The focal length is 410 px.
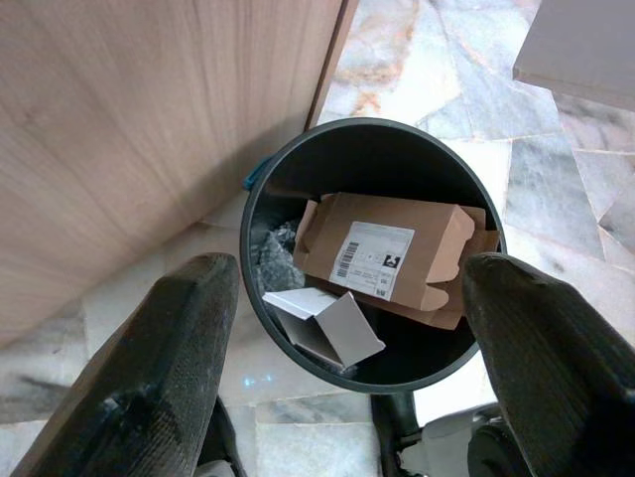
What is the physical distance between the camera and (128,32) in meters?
0.20

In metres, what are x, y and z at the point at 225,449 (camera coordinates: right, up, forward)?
(-0.130, -0.298, 0.556)

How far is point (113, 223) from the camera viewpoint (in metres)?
0.38

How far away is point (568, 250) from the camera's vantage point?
2.639ft

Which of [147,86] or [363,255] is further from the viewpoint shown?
[363,255]

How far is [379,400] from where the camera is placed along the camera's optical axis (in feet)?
2.08

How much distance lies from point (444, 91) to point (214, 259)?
86.0 cm

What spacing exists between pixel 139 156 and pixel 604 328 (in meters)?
0.32

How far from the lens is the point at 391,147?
0.49 metres

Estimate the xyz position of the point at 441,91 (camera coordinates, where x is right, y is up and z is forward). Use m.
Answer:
(0.256, 0.302, 0.839)

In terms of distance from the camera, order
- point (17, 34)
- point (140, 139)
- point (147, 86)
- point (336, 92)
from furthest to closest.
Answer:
point (336, 92) > point (140, 139) > point (147, 86) > point (17, 34)

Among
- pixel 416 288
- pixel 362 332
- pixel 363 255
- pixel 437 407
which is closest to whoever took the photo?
pixel 362 332

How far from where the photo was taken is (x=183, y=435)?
0.07 m

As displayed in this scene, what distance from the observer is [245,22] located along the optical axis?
261 mm

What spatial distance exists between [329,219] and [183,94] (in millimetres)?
344

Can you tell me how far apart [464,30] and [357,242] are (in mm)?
646

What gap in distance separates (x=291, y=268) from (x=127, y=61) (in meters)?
0.39

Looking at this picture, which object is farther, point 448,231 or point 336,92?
point 336,92

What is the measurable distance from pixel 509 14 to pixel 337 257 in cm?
79.1

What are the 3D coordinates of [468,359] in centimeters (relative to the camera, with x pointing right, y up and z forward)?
(15.8, -13.0, 42.1)

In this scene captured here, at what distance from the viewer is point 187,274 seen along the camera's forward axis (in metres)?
0.08

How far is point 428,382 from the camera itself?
0.41 meters
